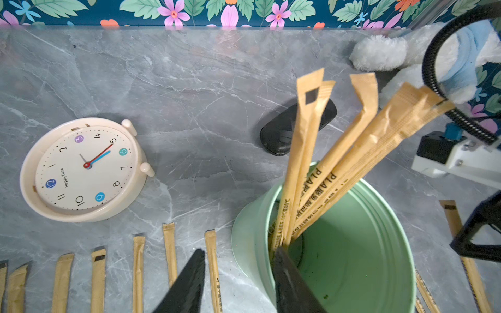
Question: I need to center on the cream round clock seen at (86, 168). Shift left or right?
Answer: left

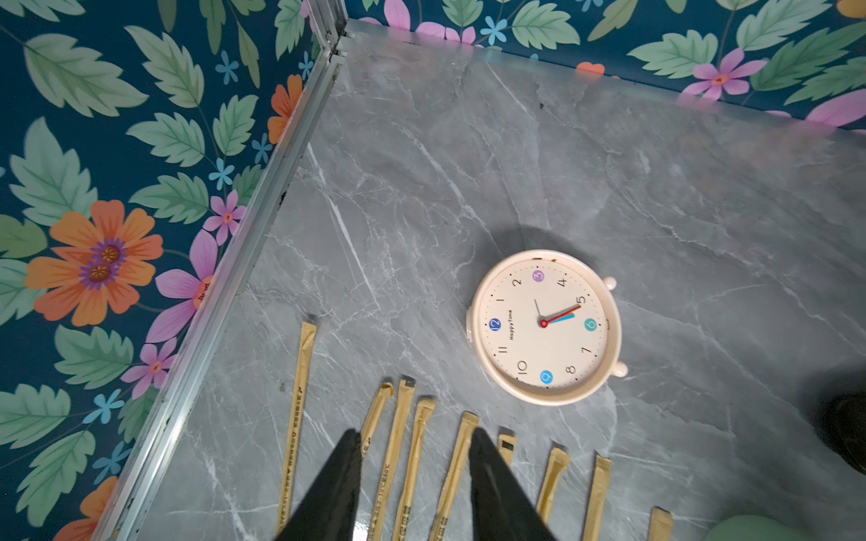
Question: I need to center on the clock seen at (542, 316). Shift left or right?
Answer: right

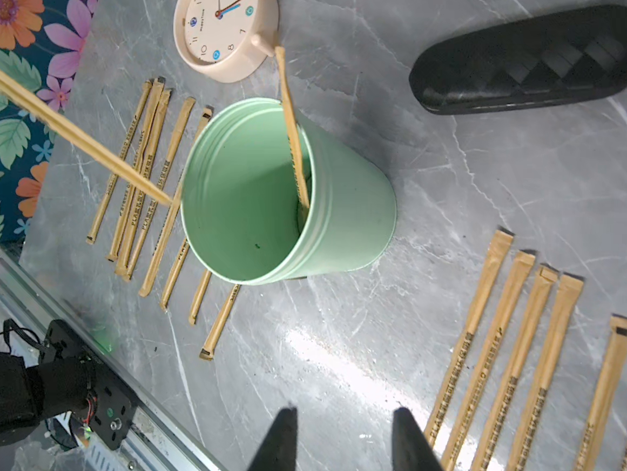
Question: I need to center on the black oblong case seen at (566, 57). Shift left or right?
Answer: right

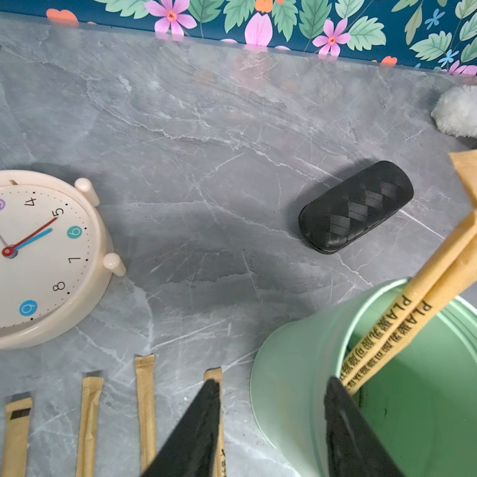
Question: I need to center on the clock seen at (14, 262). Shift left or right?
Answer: left

